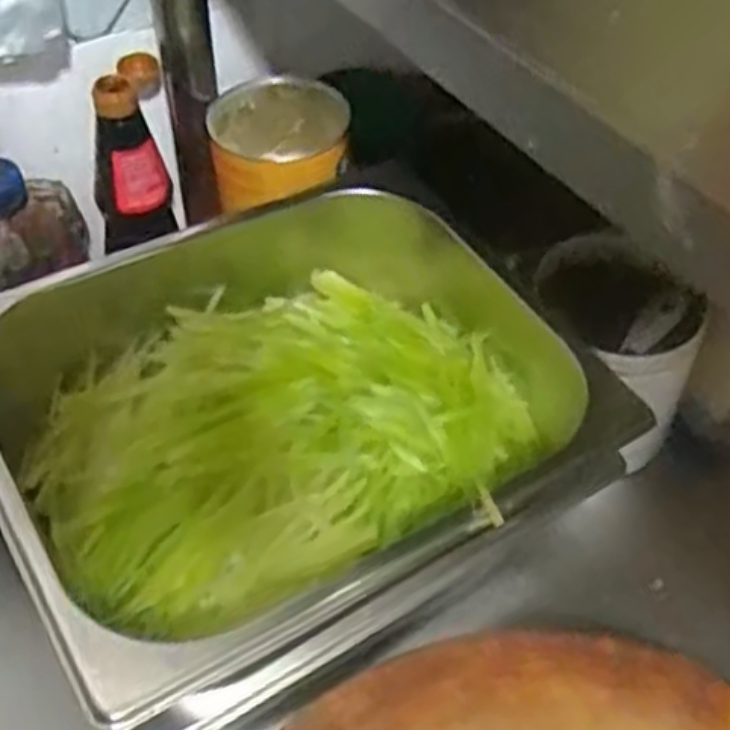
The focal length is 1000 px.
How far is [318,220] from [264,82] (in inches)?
5.70

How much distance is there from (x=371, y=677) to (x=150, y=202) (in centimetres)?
36.0

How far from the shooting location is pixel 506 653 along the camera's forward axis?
0.545m

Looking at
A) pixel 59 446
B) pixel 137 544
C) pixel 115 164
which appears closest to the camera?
pixel 137 544

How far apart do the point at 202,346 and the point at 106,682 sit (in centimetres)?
20.6

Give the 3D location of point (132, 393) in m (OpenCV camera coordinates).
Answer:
(-0.135, 0.015, 0.585)

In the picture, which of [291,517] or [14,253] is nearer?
[291,517]

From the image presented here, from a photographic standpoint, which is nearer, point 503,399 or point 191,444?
point 191,444

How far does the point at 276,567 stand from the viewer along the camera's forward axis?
53.9 cm

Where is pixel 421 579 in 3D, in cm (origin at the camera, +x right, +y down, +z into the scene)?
(3.1, 11.5, 55.3)

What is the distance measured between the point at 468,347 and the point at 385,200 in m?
0.111

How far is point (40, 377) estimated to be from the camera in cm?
61.6

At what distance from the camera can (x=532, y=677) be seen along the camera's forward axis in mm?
536

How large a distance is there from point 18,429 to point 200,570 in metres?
0.155

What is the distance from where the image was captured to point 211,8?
70.1cm

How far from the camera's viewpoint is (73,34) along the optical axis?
0.673 m

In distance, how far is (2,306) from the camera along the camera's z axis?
0.574 meters

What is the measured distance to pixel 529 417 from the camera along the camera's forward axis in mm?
623

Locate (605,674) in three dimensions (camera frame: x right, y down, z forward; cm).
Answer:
(12.6, 16.2, 53.8)

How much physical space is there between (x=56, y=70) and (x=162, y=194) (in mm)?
111

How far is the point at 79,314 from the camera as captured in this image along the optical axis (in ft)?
2.002

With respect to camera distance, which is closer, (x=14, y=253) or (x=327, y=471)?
(x=327, y=471)

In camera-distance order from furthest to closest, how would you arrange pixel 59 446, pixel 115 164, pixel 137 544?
pixel 115 164
pixel 59 446
pixel 137 544
